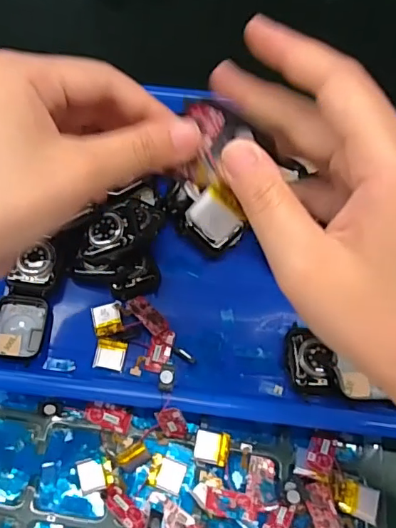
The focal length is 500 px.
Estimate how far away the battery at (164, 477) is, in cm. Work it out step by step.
Opposite edges: (148, 470), (184, 482)
Actual size ~ 2.2 cm
Apparent size = sqrt((184 - 148)**2 + (482 - 470)**2) = 38 px
Depth = focal length * actual size / apparent size = 500 * 2.2 / 38 = 28.9 cm
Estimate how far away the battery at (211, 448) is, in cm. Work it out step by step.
Opposite edges: (194, 444), (229, 451)
Actual size ~ 2.2 cm
Apparent size = sqrt((229 - 194)**2 + (451 - 444)**2) = 36 px
Depth = focal length * actual size / apparent size = 500 * 2.2 / 36 = 30.6 cm
